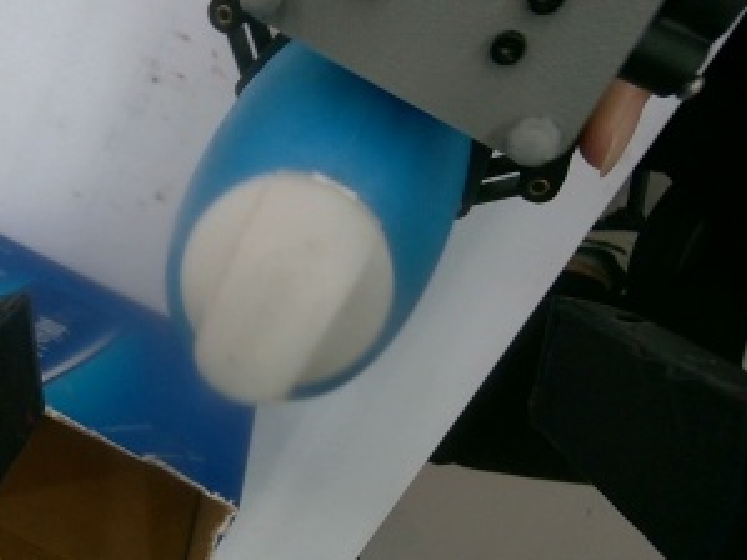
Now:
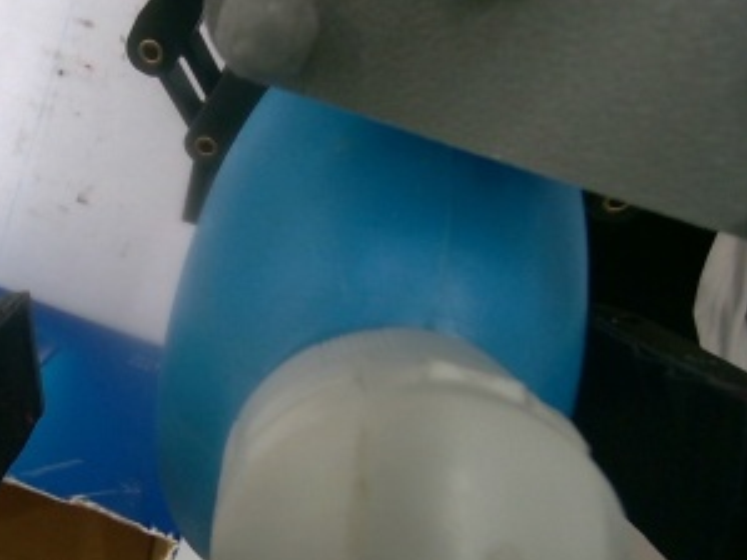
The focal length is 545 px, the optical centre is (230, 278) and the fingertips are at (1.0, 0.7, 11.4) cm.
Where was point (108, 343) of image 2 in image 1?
[168, 332]
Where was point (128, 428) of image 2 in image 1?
[190, 406]
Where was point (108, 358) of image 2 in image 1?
[170, 343]
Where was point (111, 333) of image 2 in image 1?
[169, 323]
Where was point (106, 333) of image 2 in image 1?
[165, 323]
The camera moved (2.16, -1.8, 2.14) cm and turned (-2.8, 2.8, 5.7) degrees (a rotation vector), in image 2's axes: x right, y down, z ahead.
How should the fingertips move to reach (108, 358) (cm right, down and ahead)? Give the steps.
In image 1: (170, 343)
Lens distortion: small
With the camera's turn undone = (170, 343) rotated by (2.8, -2.8, -5.7) degrees = (149, 323)
Parallax in x = 149 - 108 = 41 px
Pixels from centre = 149 - 230 = -81 px
Depth = (focal length * move right - pixels from centre * move ahead) / parallax = (545 * 2.16 - (-81) * 2.14) / 41 = (1177.2 - (-173.34)) / 41 = 1350.54 / 41 = 32.9 cm
Right of the camera = (x - centre x) * depth / focal length = (108 - 230) * 32.9 / 545 = -7.4 cm
Down from the camera = (y - centre y) * depth / focal length = (358 - 278) * 32.9 / 545 = 4.8 cm
From the fingertips = (right, down, depth) - fingertips = (-7.4, 4.8, 32.9) - (1.0, 0.7, 11.4) = (-8.4, 4.1, 21.5) cm
Between the fingers? no
